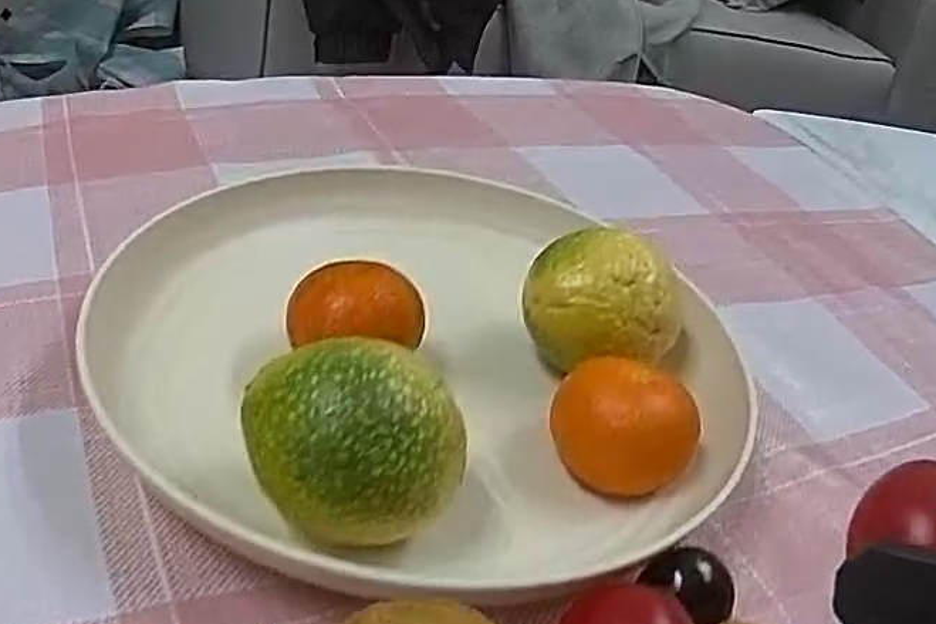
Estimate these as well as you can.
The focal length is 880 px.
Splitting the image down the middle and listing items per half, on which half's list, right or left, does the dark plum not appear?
Left
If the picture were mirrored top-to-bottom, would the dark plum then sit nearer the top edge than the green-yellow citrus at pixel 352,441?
Yes
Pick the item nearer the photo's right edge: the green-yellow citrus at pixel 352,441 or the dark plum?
The dark plum
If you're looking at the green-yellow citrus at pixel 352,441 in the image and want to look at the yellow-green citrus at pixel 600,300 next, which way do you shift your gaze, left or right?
Right
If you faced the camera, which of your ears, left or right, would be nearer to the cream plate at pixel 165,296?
Right
